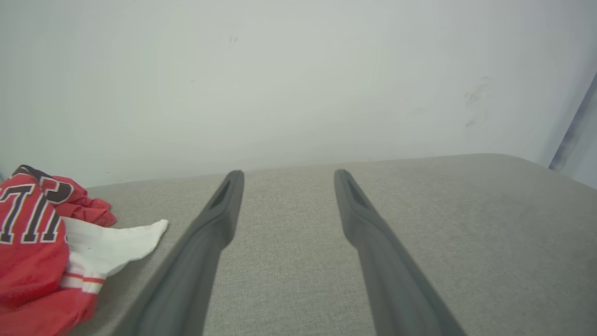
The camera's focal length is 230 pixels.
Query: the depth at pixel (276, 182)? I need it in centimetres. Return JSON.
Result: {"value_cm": 41.3}
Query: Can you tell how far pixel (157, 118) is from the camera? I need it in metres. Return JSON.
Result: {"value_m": 0.567}
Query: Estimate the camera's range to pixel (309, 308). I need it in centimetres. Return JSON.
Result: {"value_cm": 20.9}
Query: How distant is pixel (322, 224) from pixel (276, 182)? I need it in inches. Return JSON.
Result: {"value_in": 5.2}
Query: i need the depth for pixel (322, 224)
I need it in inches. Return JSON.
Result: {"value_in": 12.2}
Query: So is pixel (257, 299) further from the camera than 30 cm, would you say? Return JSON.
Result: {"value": false}
